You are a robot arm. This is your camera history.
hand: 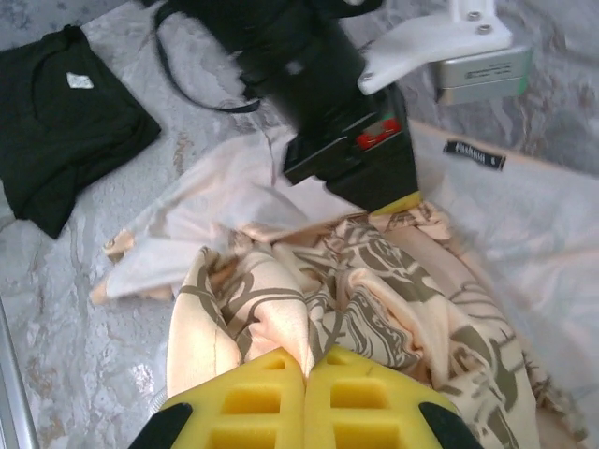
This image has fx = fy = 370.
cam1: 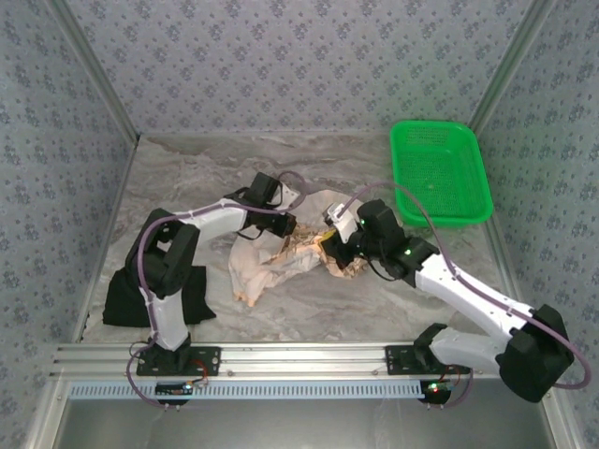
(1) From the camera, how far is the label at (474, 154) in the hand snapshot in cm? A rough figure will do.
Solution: 32
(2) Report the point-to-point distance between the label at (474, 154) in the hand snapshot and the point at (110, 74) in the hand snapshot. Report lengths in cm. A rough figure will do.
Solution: 42
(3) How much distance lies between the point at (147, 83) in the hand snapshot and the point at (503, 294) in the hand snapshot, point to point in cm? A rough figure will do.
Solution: 43
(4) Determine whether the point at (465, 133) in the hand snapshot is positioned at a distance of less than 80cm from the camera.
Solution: yes
